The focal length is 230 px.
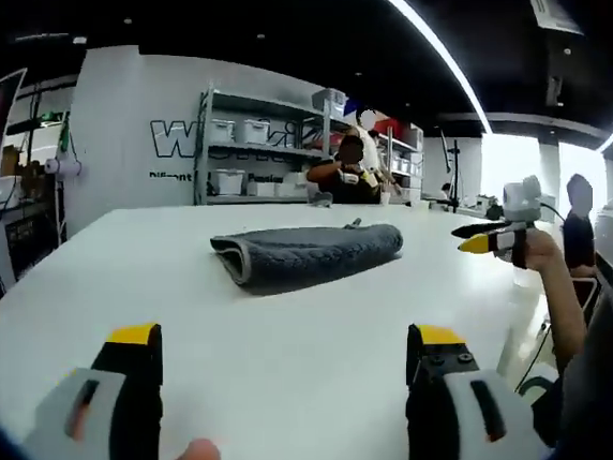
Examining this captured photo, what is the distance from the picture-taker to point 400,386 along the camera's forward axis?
0.13 m

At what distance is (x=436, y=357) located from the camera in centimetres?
7.2

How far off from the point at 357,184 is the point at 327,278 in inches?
61.53

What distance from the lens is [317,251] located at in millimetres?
317

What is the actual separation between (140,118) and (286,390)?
2.98m

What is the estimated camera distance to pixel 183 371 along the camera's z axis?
125 mm

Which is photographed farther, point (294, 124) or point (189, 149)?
point (294, 124)

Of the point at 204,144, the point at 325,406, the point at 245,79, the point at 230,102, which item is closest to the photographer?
the point at 325,406

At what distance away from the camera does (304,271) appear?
0.961 ft

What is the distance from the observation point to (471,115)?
411.2 cm

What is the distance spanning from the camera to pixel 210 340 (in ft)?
0.55

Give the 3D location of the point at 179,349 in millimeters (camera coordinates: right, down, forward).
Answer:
(-104, 100, 147)

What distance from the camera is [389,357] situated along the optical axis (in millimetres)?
162

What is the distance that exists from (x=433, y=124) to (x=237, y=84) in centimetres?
532.8

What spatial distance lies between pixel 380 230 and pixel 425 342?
362mm

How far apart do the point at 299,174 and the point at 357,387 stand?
9.419ft

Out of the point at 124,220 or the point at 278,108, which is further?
the point at 278,108

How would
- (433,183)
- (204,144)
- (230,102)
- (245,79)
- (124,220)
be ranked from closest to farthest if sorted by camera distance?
(124,220)
(204,144)
(230,102)
(245,79)
(433,183)

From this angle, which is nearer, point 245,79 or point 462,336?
point 462,336

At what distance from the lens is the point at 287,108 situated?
2689 mm

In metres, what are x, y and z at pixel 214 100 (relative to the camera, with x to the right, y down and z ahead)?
(-1.065, -1.530, 2.191)

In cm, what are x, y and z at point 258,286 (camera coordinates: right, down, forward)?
(-6.0, 7.3, 27.9)

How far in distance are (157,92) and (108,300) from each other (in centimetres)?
297.2
